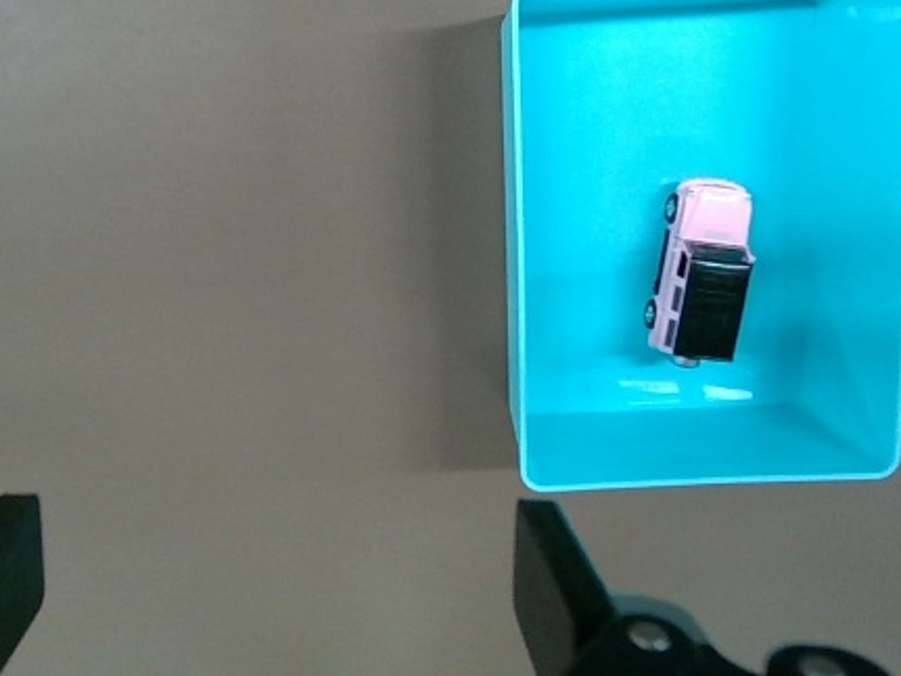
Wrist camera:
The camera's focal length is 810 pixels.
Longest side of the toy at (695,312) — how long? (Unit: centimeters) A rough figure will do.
About 13 centimeters
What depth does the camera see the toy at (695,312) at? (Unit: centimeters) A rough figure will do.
About 55 centimeters
